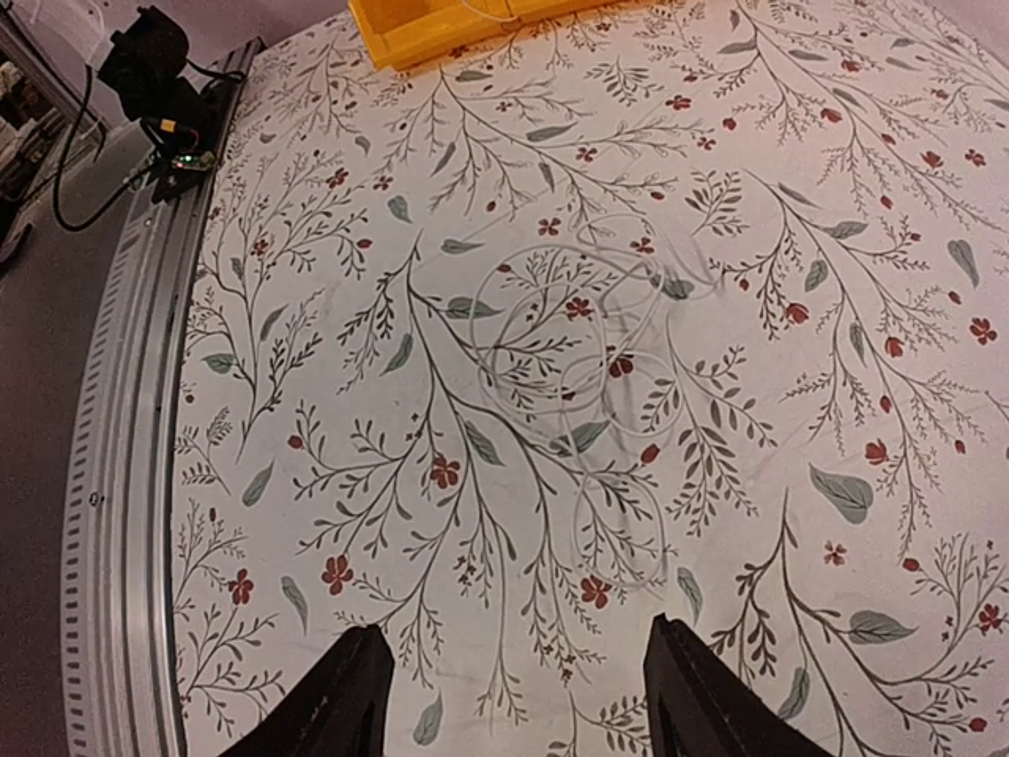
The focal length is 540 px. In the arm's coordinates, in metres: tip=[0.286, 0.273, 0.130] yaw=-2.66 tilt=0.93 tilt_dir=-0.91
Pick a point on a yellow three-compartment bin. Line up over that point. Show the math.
Yellow three-compartment bin: at (404, 32)
Spot straight below the gripper: (585, 634)
Offset right in the picture: about -0.101 m
Offset up in the picture: about 0.429 m
Picture right, in the arm's axes = (cos(yaw), sin(yaw)) = (cos(-2.66), sin(-2.66)) = (-0.886, -0.463)
Picture up, in the arm's axes = (-sin(yaw), cos(yaw)) = (0.463, -0.886)
Move = offset right * picture right + offset up * picture up = -0.101 * (-0.886, -0.463) + 0.429 * (0.463, -0.886) = (0.288, -0.333) m
New position = tip + move = (0.286, 0.273) + (0.288, -0.333) = (0.574, -0.060) m
Length of the move = sqrt(0.288^2 + (-0.333)^2) = 0.440 m
Lined up before the move (within 0.02 m)? 0.440 >= 0.02, so no
